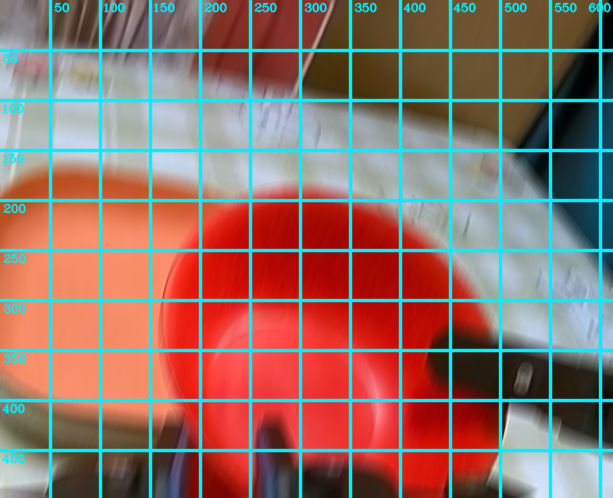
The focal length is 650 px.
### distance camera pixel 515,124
72.7 centimeters

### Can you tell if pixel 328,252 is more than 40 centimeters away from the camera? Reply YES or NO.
NO

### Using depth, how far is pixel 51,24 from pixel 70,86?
11.4 centimeters

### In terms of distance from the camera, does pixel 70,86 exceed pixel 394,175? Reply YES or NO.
NO

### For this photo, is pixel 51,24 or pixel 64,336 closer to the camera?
Pixel 64,336

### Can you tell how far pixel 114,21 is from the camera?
52.4 centimeters

